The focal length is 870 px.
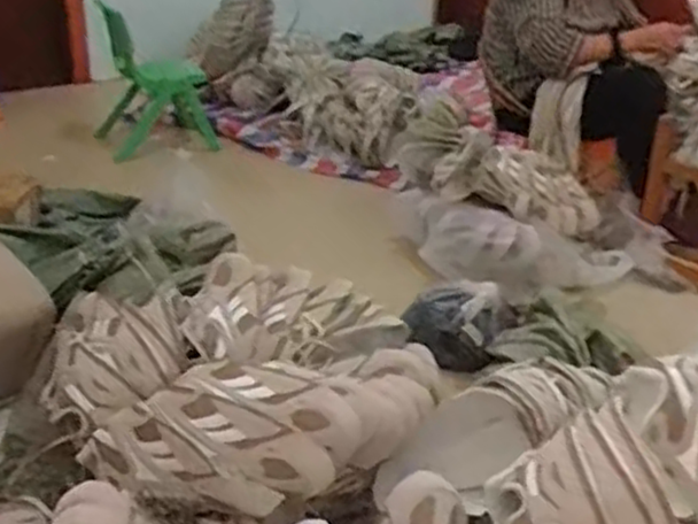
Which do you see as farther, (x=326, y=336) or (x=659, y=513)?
(x=326, y=336)

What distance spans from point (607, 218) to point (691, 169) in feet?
1.078

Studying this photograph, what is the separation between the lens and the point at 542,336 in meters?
1.701

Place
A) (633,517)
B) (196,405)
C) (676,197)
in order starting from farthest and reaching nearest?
(676,197) → (196,405) → (633,517)

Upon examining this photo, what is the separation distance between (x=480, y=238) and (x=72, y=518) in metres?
1.390

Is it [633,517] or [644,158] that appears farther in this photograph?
[644,158]

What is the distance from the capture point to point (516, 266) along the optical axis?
2.145 m

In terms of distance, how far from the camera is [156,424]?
103.6 centimetres

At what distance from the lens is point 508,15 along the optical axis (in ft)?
8.770

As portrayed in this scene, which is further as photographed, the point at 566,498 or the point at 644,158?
the point at 644,158

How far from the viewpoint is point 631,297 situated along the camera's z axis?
2.194 m

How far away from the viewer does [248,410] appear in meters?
1.074

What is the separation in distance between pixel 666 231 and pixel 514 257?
18.70 inches

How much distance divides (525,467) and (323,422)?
0.864 feet

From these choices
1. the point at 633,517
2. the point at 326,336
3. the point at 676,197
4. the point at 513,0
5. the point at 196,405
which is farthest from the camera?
the point at 513,0

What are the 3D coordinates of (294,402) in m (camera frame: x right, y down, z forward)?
(-0.069, 0.177, 1.100)

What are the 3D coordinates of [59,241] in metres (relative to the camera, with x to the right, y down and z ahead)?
(-0.711, -0.049, 2.145)

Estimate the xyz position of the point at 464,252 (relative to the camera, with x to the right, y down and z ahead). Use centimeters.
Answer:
(28.4, -2.4, 214.8)

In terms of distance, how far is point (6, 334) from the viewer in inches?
54.20

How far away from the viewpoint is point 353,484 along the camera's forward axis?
1179mm

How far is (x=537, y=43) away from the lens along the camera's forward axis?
254.0cm

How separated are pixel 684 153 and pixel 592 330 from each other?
768 mm

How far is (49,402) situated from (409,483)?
20.77 inches
